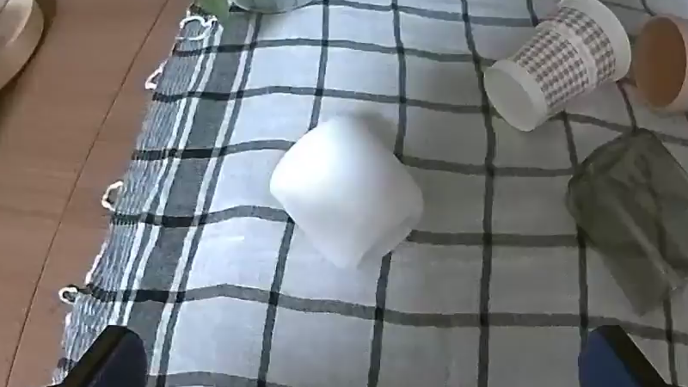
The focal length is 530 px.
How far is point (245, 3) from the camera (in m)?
0.435
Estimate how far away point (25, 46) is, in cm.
42.3
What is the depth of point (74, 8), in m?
0.478
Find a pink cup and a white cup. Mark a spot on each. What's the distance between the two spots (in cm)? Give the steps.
Pink cup: pixel (575, 52), depth ~ 32.4 cm
White cup: pixel (347, 191), depth ~ 26.9 cm
Offset in the image plane ~ 17.5 cm
Depth offset = 32.4 - 26.9 = 5.5 cm
Straight-line distance = sqrt(offset in the image plane**2 + depth offset**2) = sqrt(17.5**2 + 5.5**2) = 18.3 cm
